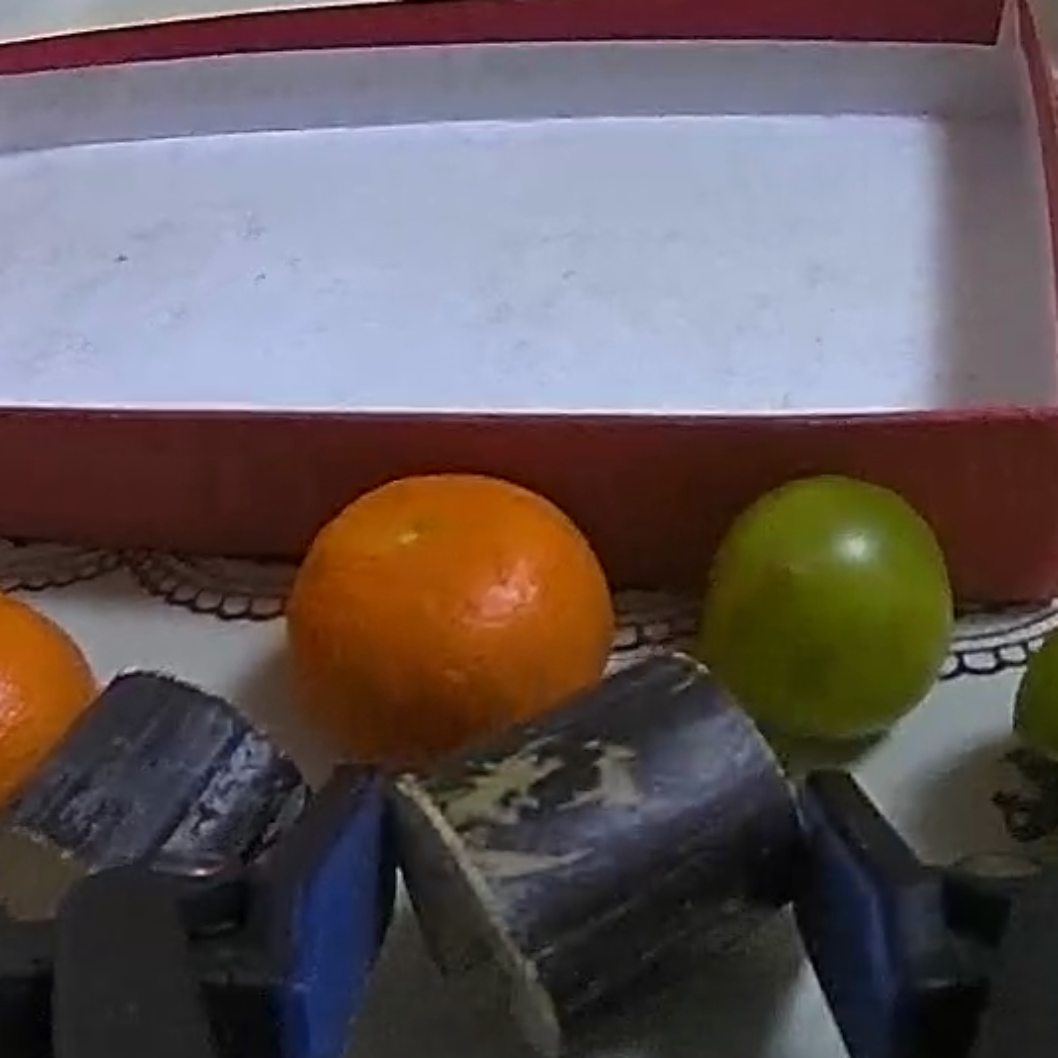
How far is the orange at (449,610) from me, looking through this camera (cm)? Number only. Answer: 18.2
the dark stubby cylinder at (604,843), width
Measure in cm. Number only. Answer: 2.6
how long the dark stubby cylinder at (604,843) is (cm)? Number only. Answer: 3.7
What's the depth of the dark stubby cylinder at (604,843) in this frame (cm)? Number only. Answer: 12.6
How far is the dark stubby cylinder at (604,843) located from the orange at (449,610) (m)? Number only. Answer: 0.060
